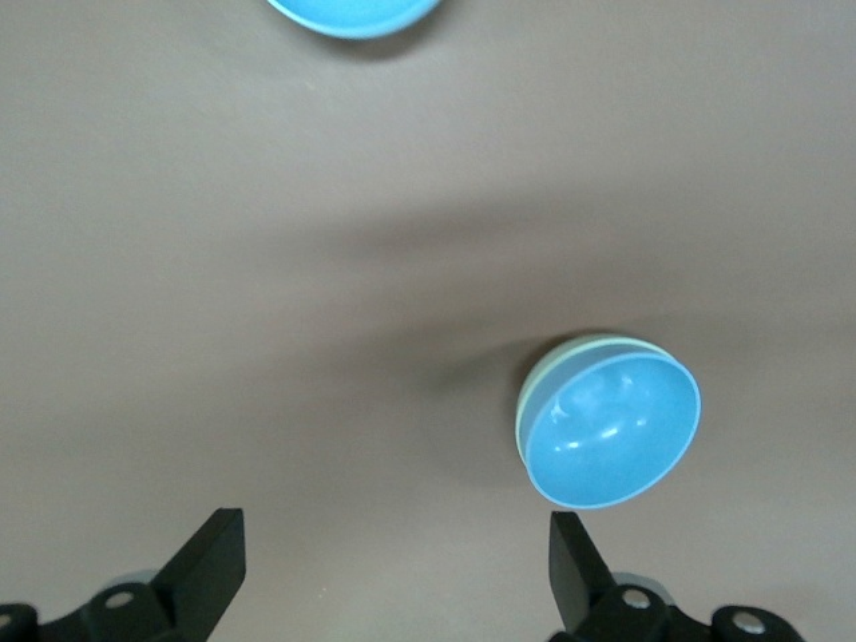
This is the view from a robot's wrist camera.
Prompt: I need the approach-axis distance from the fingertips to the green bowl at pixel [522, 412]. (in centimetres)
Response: 21.9 centimetres

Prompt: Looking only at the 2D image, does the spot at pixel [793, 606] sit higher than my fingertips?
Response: no

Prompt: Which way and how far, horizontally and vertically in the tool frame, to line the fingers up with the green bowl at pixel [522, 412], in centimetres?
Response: right 7.7 centimetres; down 2.0 centimetres

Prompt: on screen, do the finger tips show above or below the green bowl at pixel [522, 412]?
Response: below

